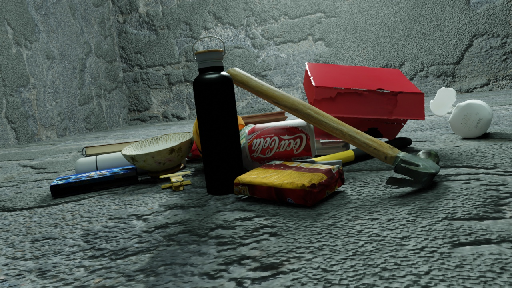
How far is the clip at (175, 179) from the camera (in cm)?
61.8
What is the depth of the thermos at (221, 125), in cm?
55.3
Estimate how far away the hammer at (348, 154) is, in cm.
66.7
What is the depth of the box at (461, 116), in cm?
81.4
